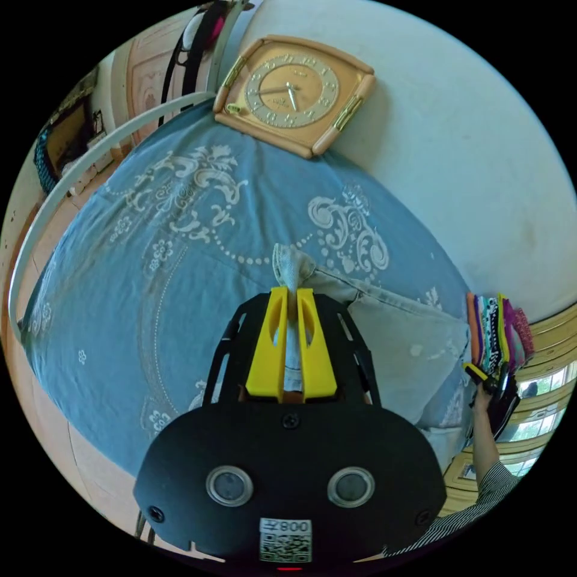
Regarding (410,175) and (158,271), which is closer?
(158,271)

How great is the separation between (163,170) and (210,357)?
0.373m

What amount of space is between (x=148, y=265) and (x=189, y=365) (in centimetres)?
16.0

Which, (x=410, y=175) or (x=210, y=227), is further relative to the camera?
(x=410, y=175)

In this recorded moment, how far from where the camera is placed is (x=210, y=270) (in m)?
0.233

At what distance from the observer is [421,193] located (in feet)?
1.390

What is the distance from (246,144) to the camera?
318 mm

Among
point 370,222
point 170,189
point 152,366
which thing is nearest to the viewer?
point 152,366

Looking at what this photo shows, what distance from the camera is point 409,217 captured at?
1.553 ft

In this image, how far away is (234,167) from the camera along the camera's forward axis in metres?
0.290

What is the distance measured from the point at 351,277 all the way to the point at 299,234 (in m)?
0.132

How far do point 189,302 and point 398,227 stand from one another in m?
0.555

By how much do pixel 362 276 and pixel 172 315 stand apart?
1.124 feet

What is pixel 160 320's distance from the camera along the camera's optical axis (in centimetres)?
19.1

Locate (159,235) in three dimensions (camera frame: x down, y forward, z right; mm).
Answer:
(-93, 213, -210)

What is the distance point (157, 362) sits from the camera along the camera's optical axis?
0.175 meters

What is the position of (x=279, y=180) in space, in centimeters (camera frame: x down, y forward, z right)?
(-24.6, 31.8, -2.5)

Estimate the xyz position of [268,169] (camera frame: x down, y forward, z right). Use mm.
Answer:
(-279, 318, -49)

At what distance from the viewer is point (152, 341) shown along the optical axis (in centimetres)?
18.0

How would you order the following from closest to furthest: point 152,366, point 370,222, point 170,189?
point 152,366 < point 170,189 < point 370,222

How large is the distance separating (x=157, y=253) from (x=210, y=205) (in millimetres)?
123

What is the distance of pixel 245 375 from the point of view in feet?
0.214
